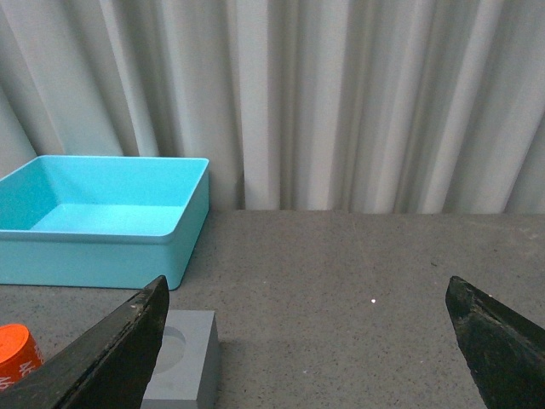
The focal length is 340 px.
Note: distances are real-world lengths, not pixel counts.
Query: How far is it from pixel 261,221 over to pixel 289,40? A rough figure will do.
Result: ~12 in
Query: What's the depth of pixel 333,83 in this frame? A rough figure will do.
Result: ~21 in
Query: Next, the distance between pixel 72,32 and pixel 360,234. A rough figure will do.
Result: ~22 in
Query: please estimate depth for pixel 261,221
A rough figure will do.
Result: ~24 in
